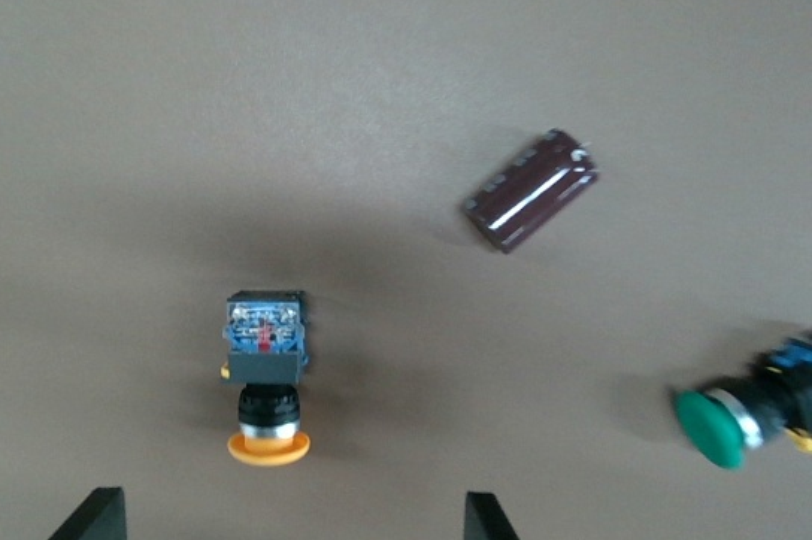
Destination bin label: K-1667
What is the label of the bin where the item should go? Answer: The item should go in the bin labelled K-1667.
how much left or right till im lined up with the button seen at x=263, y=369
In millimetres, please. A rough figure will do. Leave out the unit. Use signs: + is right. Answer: -22
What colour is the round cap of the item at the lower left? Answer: Yellow-orange
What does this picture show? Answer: It shows two push-button switches and a dark brown cylindrical component on a plain surface, with gripper fingertips at the bottom edge.
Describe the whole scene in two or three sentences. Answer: Two push-button switches, one with an orange cap and one with a green cap, lie on a plain greyish surface with a dark brown cylinder that looks like a capacitor. The green-capped switch is partly cut off at the right edge. Two dark gripper fingertips show at the bottom of the photo.
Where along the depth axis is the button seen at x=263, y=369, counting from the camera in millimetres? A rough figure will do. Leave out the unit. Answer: 264
